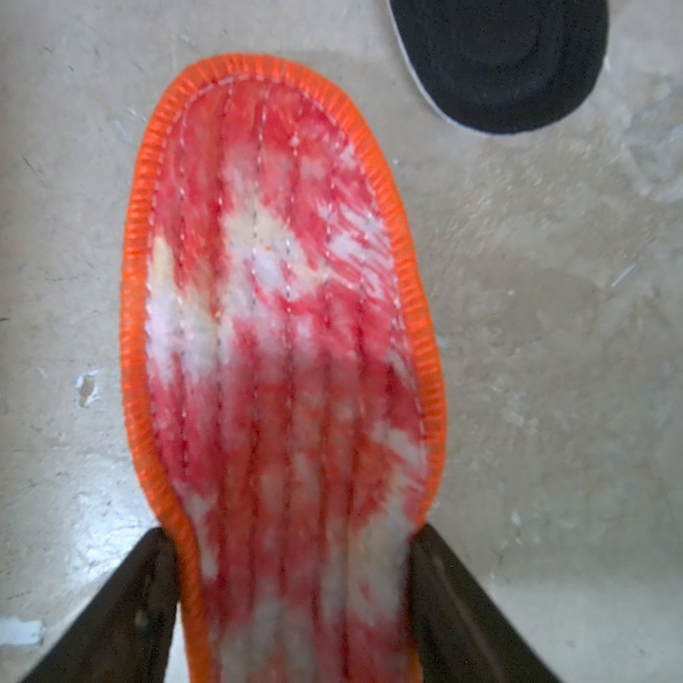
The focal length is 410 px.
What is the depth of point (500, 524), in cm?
12.4
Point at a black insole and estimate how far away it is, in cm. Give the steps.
Pixel: (500, 13)
Endpoints: (401, 39), (606, 39)
Span in pixels = 606 - 401 = 205 px
True span ≈ 6.0 cm
Depth = focal length · true span / span in pixels = 410 · 6.0 / 205 = 12.0 cm
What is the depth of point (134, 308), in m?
0.090
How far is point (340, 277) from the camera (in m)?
0.090
